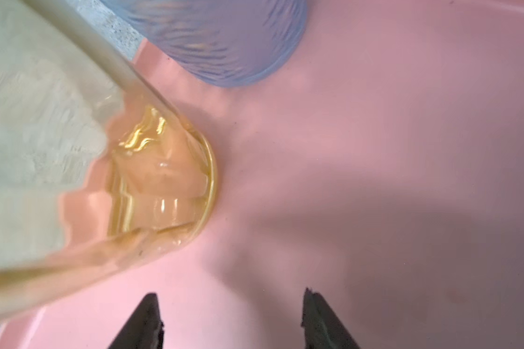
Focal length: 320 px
[request] I need to line up with the tray seen at column 448, row 145. How far sideways (cm)? Just the number. Positive means right.
[reply] 8.2
[request] Advance the TCP 9 centimeters along its approach direction: would it remain short of the tray seen at column 448, row 145?
[reply] No.
[request] how far is the tray seen at column 448, row 145 off the gripper line vertically in the hand cam
Answer in cm. Just the number. Positive means down.
[reply] -3.2
